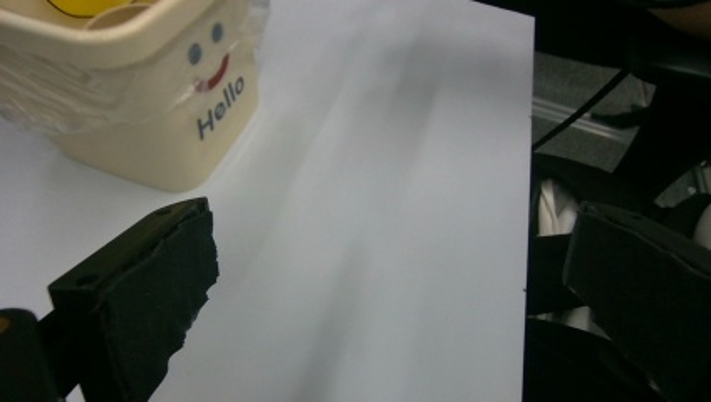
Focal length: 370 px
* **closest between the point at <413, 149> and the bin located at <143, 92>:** The bin located at <143, 92>
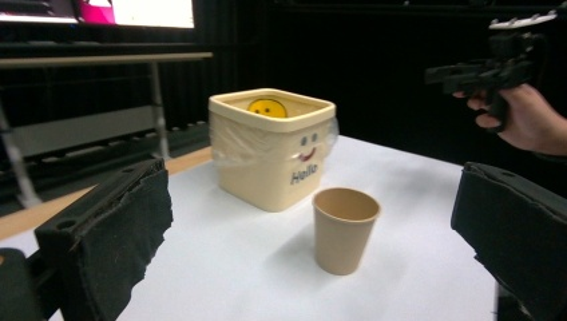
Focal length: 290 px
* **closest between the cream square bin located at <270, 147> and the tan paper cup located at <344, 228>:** The tan paper cup
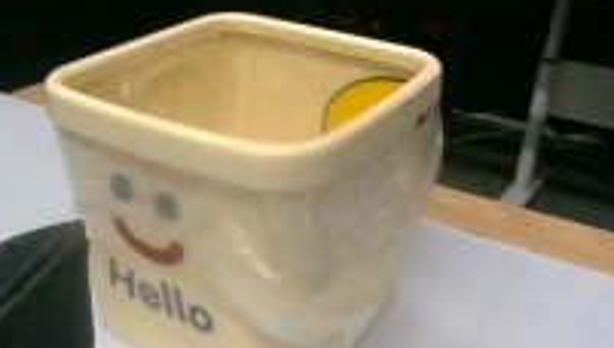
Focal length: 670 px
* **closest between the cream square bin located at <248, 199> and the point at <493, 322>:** The cream square bin located at <248, 199>
